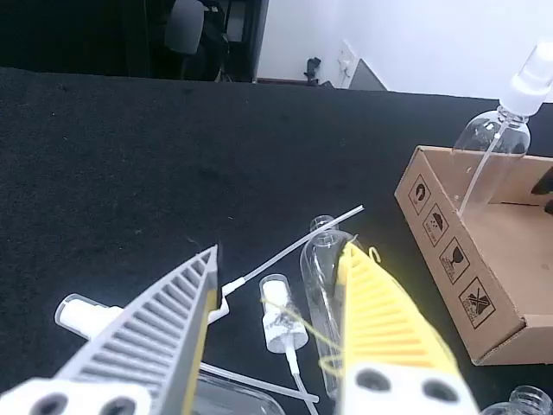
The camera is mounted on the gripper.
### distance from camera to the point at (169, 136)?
I'd estimate 0.387 m.

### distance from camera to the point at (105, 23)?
I'd estimate 0.671 m.

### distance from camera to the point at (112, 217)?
I'd estimate 0.293 m.

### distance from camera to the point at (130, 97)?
I'd estimate 0.436 m.

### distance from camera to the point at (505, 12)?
I'd estimate 0.932 m.

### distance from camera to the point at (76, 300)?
I'd estimate 0.237 m.

